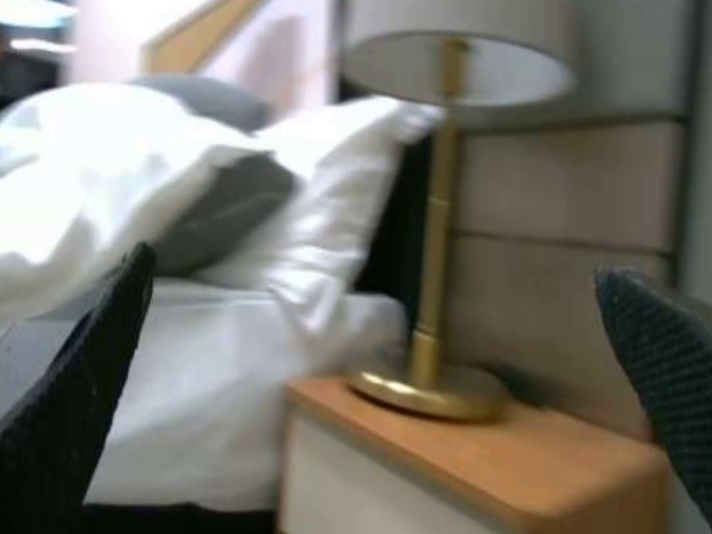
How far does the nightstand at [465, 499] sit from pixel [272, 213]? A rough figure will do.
Around 49 centimeters.

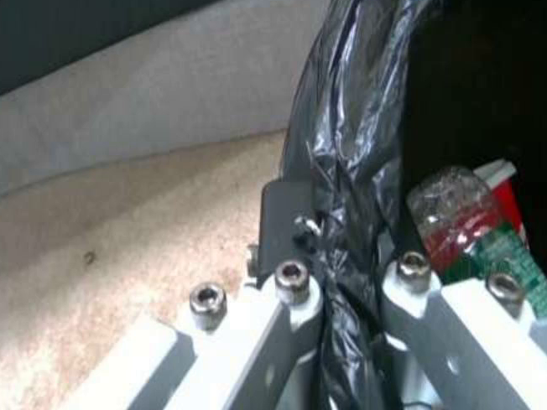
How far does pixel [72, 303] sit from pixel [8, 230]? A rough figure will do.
Around 19 centimeters.

